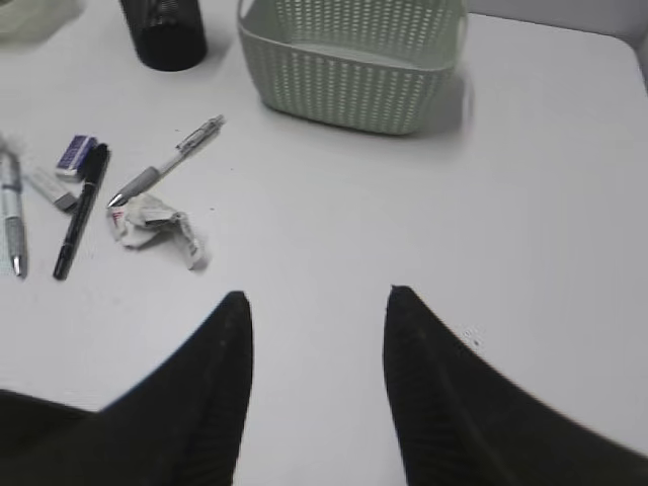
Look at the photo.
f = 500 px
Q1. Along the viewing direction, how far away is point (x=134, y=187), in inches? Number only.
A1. 16.8

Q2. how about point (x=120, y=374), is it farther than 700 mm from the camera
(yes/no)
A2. no

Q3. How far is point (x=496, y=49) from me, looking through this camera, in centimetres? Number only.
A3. 58.1

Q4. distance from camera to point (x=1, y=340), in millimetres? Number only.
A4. 350

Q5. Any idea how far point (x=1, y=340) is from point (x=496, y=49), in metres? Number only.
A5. 0.561

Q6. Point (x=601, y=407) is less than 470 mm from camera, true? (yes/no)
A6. yes

